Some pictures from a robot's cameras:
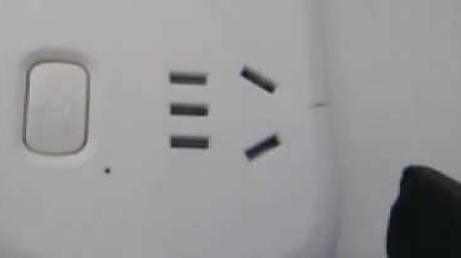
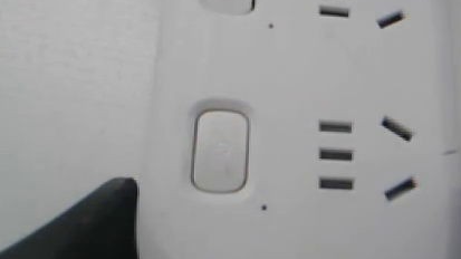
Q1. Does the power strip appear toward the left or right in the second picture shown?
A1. right

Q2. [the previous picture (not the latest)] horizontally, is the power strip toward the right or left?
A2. left

